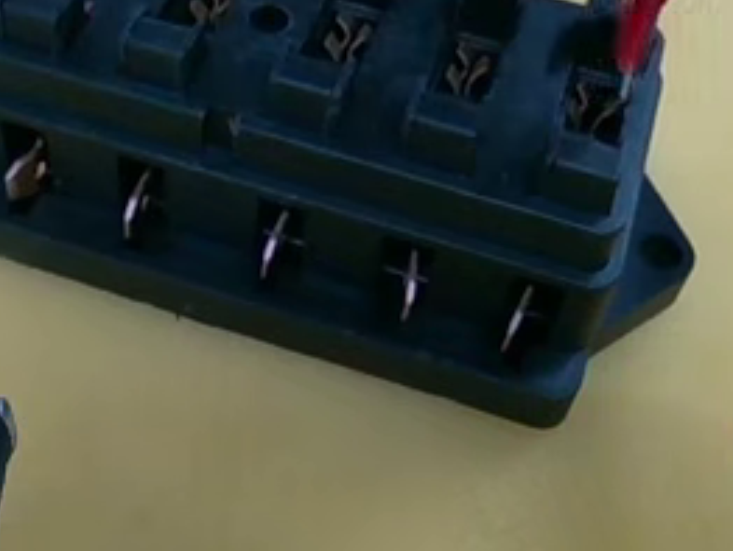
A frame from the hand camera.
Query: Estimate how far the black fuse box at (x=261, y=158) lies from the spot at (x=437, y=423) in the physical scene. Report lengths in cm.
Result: 3.8 cm
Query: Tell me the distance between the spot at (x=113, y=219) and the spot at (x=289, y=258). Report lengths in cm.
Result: 2.3 cm
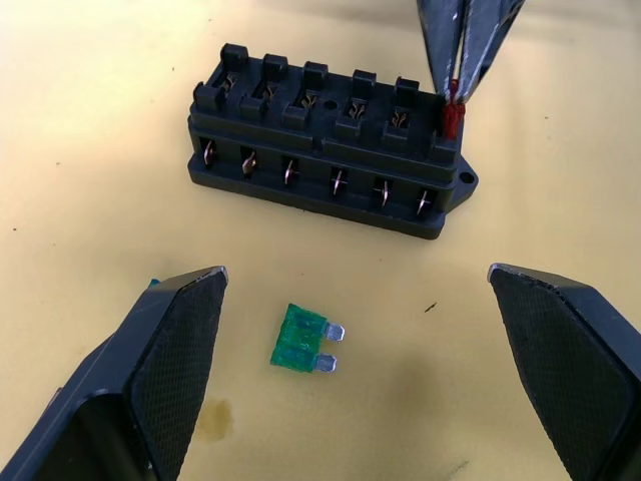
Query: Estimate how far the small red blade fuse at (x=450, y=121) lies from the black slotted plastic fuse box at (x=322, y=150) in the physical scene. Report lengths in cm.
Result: 4.1 cm
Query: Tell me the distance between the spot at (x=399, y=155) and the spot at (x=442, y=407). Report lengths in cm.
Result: 7.5 cm
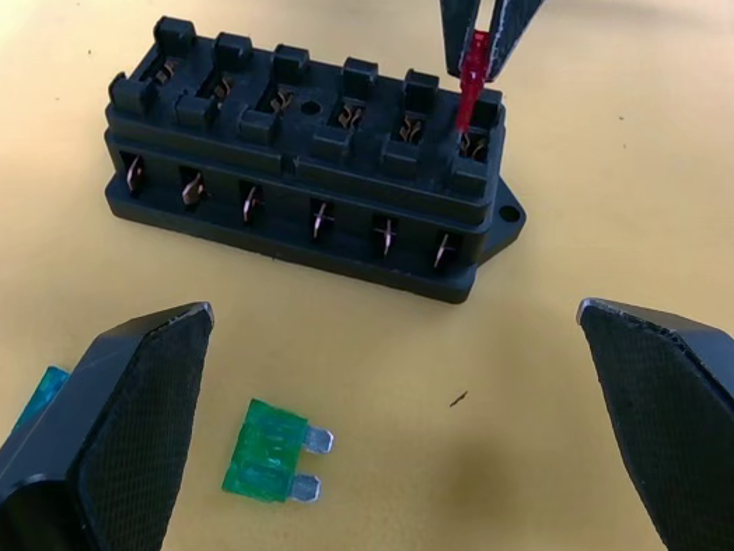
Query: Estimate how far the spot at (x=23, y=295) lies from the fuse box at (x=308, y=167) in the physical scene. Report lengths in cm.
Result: 7.6 cm
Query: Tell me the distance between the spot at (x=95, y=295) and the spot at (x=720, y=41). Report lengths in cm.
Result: 22.4 cm
